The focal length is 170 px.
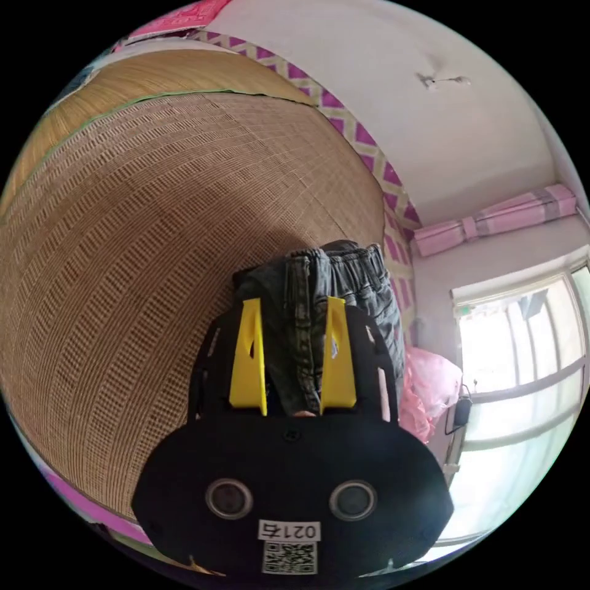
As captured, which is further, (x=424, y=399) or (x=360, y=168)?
(x=360, y=168)

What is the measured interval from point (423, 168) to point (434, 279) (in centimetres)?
110.3

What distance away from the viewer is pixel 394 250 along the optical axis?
3.666ft

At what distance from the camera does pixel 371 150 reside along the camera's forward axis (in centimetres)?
121.3

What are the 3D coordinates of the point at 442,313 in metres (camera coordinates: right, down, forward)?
(1.155, 0.103, 1.096)

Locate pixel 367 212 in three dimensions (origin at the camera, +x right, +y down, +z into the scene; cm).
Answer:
(41.0, -50.5, 89.3)

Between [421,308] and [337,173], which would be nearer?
[337,173]

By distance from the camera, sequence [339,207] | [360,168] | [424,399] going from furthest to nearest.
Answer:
1. [360,168]
2. [339,207]
3. [424,399]

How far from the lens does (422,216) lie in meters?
1.48

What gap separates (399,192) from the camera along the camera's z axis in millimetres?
1413

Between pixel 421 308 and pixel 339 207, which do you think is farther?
pixel 421 308

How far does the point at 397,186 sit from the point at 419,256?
758 millimetres

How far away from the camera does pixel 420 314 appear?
1.22 metres

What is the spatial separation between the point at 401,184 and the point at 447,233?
26.49 inches

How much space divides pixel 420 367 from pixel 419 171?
5.845 ft

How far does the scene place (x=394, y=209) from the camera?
1.56 meters

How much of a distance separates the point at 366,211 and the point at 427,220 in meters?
1.25

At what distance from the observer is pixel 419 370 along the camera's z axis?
1.838 feet

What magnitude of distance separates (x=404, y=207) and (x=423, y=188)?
30.6 cm

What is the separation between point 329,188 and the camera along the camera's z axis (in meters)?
0.65

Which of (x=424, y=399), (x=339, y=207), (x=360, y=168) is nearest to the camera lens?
(x=424, y=399)

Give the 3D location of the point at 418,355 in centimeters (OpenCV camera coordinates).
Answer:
(52.0, 23.6, 61.7)

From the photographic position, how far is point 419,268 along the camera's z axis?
1.44m
